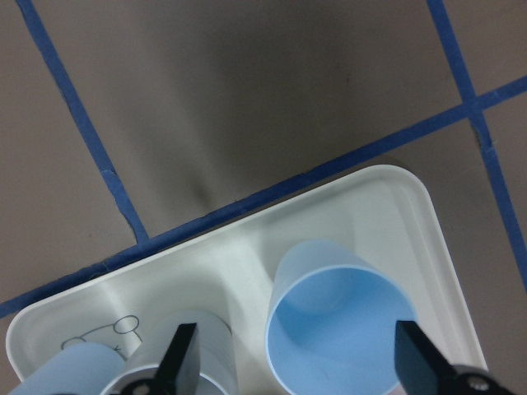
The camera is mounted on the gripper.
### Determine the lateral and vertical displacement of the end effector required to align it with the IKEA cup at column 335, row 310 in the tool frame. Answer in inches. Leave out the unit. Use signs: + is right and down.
(1.4, 1.3)

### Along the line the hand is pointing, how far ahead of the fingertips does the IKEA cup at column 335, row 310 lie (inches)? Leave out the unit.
4.0

